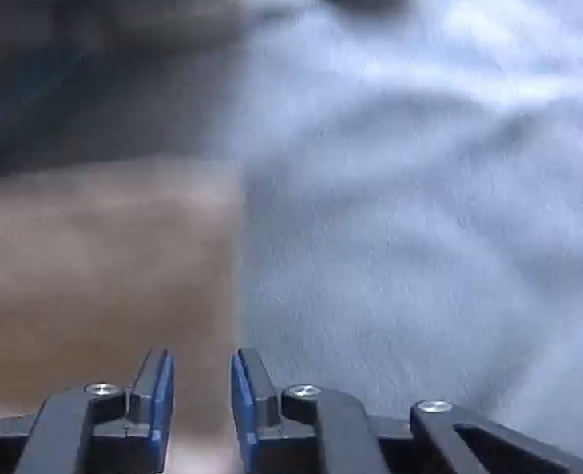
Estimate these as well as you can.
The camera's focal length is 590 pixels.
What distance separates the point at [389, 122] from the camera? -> 0.299 metres, roughly.
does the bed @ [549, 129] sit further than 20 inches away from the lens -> no
